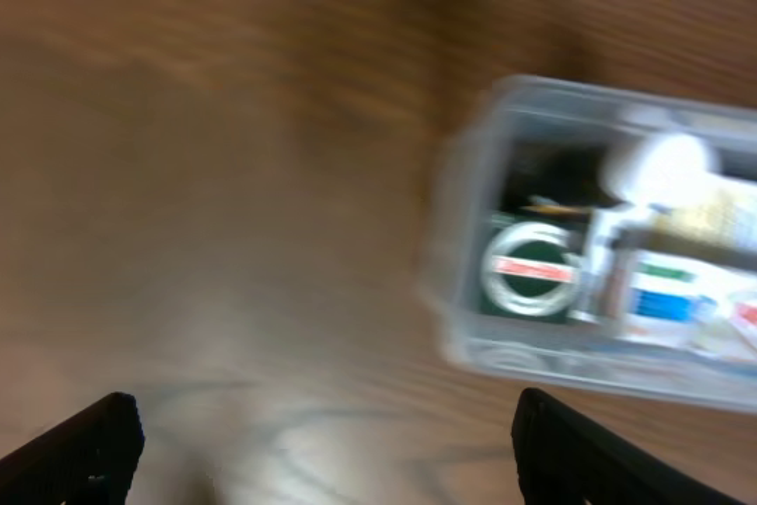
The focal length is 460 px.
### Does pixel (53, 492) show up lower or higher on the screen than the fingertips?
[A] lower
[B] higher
A

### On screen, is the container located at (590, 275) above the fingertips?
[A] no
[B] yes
B

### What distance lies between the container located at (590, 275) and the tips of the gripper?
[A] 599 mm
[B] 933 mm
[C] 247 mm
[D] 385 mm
C

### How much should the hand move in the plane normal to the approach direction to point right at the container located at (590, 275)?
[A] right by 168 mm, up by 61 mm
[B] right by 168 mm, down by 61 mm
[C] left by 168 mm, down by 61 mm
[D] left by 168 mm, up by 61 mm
B

